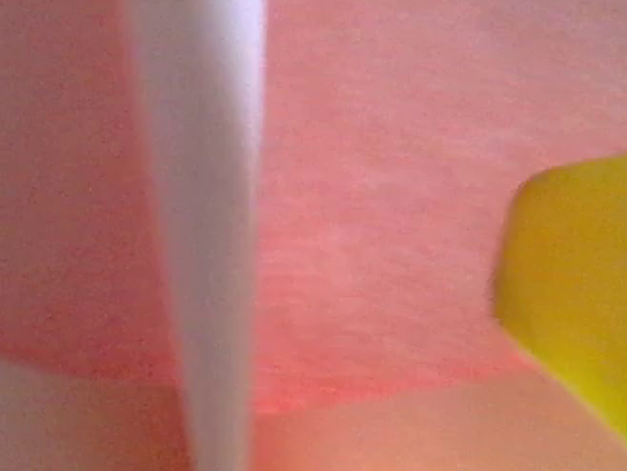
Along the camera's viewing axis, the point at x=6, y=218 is 88 millimeters out.
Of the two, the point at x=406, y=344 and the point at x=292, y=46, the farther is the point at x=406, y=344.
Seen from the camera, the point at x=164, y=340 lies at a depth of 104 millimeters.
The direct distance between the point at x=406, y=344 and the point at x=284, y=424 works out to 27 millimeters.
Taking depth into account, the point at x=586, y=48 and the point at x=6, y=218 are 110 millimeters apart.
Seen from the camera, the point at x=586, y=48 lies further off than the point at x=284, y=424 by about 25 millimeters.
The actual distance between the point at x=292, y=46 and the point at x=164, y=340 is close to 46 millimeters.
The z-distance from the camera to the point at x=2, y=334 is 90 millimeters.
